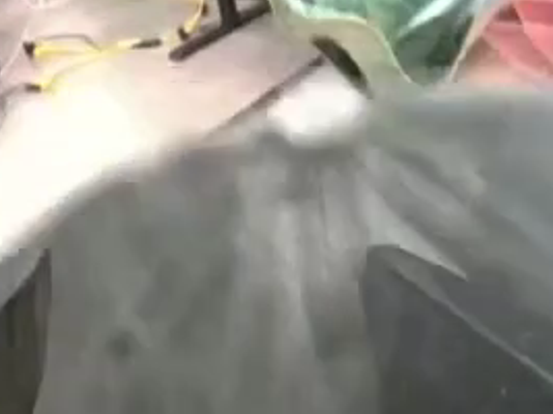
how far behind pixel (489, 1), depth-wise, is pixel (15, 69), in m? 3.19 m
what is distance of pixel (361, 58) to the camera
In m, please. 0.35 m
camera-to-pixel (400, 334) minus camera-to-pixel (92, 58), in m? -3.36 m
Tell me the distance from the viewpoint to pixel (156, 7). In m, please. 3.91 m
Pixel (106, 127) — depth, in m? 2.79 m
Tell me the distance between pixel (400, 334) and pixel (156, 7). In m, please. 4.07 m
